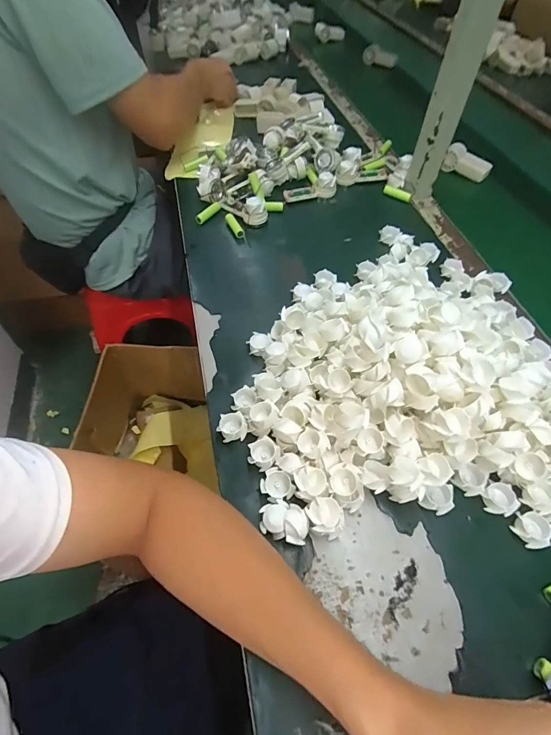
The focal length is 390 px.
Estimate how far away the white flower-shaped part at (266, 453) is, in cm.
38.7
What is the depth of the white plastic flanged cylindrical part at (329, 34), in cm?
112.1
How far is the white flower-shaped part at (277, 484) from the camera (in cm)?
37.3
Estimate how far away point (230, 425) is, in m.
0.401
